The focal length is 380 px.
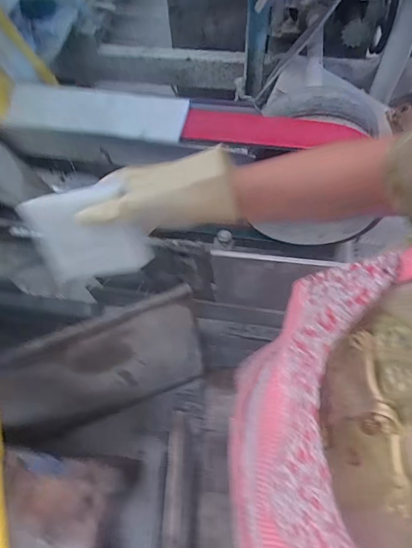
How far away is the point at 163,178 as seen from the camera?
14.52 inches

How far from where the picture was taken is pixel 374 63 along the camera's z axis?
1061mm

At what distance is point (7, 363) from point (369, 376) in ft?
2.09

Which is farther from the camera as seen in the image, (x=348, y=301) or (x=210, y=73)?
(x=210, y=73)

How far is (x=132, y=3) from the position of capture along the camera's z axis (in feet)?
6.19

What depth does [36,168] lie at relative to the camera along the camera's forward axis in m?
0.71

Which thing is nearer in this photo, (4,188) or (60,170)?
(4,188)

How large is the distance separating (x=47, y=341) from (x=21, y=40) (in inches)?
22.73

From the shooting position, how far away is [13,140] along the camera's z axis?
0.66 metres

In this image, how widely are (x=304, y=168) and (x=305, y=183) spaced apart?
0.047 feet

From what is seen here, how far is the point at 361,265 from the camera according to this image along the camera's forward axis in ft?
0.69

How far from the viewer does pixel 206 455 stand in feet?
3.47

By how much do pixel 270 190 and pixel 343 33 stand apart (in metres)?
0.93

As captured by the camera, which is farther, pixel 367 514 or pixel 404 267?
pixel 404 267

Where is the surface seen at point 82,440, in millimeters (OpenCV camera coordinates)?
(-395, 533, 1210)

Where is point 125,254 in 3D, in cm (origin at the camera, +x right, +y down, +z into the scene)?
(-9.3, -2.2, 43.7)

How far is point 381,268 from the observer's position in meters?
0.19

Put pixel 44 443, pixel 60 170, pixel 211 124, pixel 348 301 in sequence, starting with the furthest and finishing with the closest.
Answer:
pixel 44 443 > pixel 60 170 > pixel 211 124 > pixel 348 301

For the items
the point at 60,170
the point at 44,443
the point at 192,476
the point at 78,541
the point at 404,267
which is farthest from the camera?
the point at 44,443

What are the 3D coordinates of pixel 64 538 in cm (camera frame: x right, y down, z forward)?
(-13.4, 25.2, 36.0)

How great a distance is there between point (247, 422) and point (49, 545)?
0.22 meters

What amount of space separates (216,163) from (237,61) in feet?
3.22

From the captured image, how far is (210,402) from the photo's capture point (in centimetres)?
114.1
